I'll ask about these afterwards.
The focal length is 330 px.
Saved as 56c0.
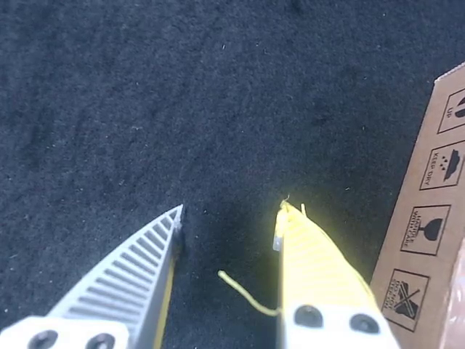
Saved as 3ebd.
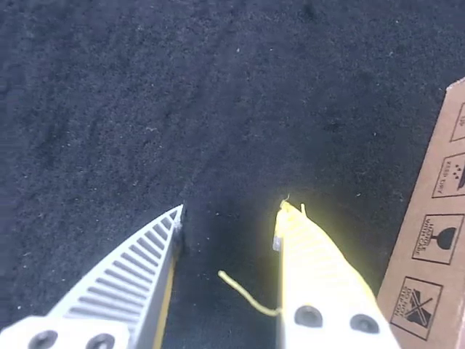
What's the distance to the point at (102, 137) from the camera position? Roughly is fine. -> 17cm.
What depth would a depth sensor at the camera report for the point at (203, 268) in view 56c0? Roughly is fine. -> 16cm.
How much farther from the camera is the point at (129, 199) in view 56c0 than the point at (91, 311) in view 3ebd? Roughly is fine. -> 8cm.
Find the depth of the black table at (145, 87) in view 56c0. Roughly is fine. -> 17cm.
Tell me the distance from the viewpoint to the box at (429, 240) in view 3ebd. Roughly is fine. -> 14cm.
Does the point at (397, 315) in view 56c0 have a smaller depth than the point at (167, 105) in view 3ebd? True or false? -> True.
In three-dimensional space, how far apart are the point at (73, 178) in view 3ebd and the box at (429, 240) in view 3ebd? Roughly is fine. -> 17cm.
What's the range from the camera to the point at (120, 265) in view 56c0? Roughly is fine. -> 10cm.
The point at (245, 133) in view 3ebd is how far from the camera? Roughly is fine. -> 18cm.
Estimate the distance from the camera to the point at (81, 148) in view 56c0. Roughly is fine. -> 16cm.
